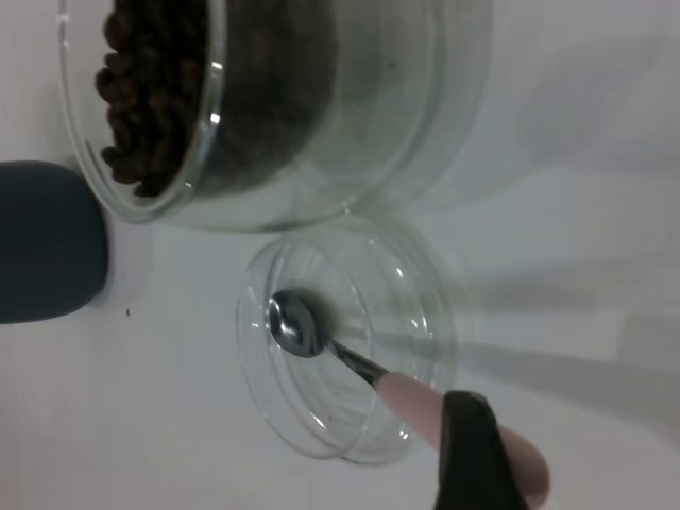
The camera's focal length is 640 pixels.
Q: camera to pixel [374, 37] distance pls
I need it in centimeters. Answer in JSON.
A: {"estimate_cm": 19.5}
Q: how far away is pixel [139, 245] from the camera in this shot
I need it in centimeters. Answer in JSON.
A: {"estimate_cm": 34.4}
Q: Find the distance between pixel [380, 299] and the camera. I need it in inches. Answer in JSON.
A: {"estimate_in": 8.4}
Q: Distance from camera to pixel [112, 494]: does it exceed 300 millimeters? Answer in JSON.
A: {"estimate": true}
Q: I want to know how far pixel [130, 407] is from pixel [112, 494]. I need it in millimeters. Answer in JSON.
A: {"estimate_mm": 84}
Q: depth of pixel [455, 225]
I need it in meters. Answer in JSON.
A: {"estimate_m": 0.189}
